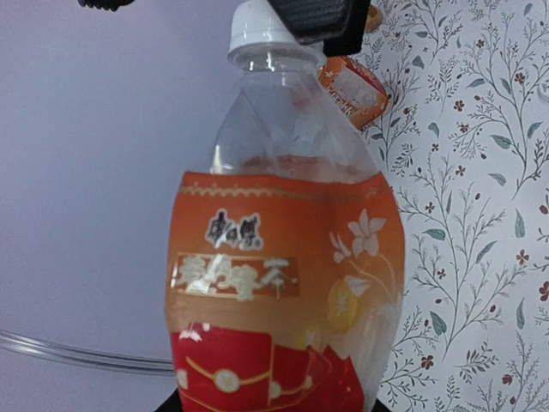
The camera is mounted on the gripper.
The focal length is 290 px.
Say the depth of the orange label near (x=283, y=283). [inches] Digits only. 1.9
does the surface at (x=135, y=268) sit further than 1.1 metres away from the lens No.
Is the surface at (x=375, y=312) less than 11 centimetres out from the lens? Yes.
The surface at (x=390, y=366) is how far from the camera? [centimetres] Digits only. 32.2
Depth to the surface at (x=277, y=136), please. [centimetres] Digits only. 6.8
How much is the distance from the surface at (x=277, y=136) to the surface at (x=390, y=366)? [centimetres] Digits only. 37.7
